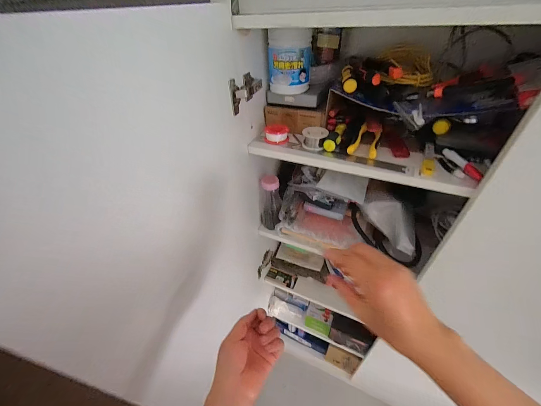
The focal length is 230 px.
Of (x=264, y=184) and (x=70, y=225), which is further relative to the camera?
(x=264, y=184)

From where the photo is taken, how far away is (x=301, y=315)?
3.338 ft

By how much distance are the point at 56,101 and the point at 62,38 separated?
52 millimetres

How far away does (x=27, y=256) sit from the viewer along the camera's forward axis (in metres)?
0.195

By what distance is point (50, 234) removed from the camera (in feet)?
0.697

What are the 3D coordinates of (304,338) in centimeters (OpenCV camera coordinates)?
(16.8, 67.0, 115.3)

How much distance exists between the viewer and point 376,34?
527mm

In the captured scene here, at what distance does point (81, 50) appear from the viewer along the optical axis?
0.214 metres

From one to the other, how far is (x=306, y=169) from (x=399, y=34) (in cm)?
34.9

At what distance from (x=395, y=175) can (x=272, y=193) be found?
30.2cm

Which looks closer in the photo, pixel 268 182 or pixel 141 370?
pixel 141 370

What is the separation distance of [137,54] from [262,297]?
819 mm

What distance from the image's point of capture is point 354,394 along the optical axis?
3.853 ft

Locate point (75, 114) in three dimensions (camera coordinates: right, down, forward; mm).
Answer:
(-185, -84, 222)

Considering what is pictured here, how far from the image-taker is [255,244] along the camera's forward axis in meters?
0.700

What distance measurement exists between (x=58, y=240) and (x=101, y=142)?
10.8 centimetres

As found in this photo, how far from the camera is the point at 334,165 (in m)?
0.489

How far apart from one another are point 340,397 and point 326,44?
4.966ft

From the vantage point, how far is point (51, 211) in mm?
210

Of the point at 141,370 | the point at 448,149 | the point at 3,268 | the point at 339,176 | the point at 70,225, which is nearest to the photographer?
the point at 3,268

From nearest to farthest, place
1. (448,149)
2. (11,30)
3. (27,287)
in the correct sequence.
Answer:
1. (11,30)
2. (27,287)
3. (448,149)

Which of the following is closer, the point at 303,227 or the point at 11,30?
the point at 11,30

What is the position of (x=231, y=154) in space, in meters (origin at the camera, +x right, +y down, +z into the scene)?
(-0.077, -0.096, 0.458)
